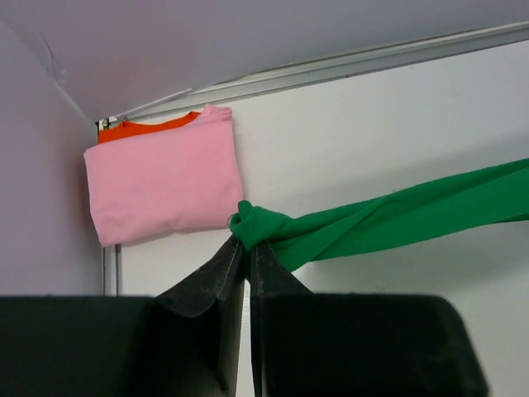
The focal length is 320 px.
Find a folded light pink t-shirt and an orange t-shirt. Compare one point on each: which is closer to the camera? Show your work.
Folded light pink t-shirt: at (161, 184), depth ≈ 52.5 cm
Orange t-shirt: at (140, 128), depth ≈ 61.4 cm
Depths: 52.5 < 61.4
Answer: folded light pink t-shirt
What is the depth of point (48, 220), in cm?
47.0
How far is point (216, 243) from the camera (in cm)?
54.1
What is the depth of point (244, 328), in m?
0.102
